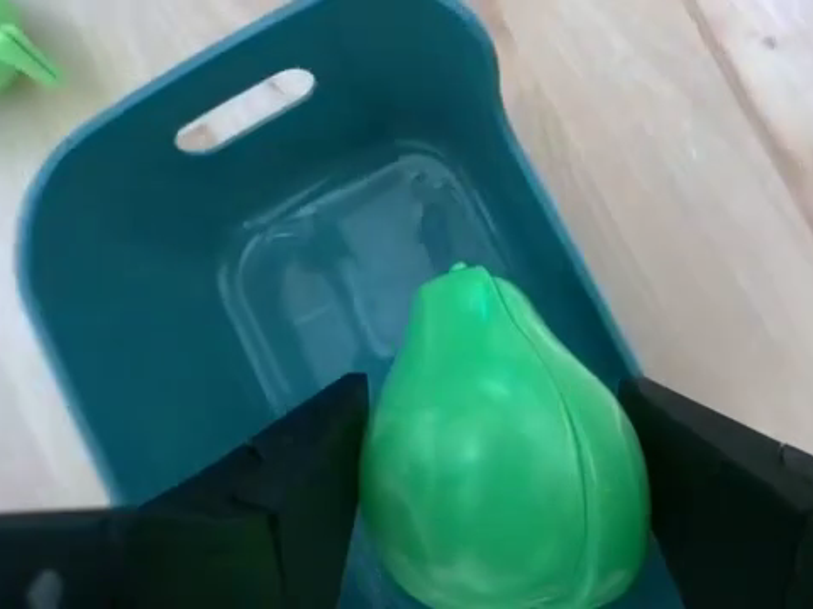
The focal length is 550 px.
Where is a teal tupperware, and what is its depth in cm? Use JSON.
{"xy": [229, 263], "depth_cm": 15.3}
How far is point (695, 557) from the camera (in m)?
0.081
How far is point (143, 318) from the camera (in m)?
0.126
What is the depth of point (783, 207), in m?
0.146
